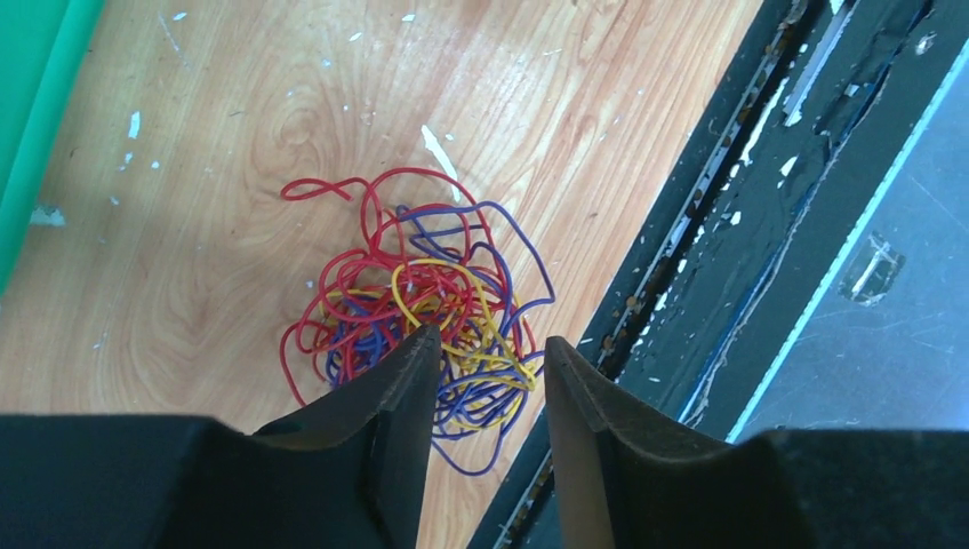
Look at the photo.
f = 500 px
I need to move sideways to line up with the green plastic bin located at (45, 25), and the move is 110 millimetres to the left.
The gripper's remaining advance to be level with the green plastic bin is 41 millimetres.
